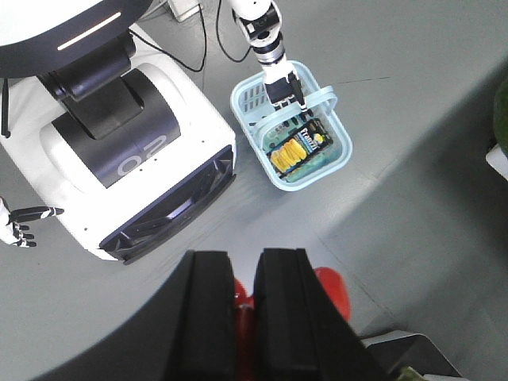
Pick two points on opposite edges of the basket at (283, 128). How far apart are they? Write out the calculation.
Real size ~ 24.2 cm
Endpoints: (250, 146), (336, 101)
Size in pixels = sqrt((336 - 250)**2 + (146 - 101)**2) = 97 px
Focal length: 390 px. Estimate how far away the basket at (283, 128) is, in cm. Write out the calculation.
Distance = focal length * real size / size in pixels = 390 * 24.2 / 97 = 97.3 cm
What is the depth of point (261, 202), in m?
1.185
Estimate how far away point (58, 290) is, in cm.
107.3
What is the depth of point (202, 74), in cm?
131.3
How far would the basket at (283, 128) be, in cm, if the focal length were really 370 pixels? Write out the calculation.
Distance = focal length * real size / size in pixels = 370 * 24.2 / 97 = 92.3 cm
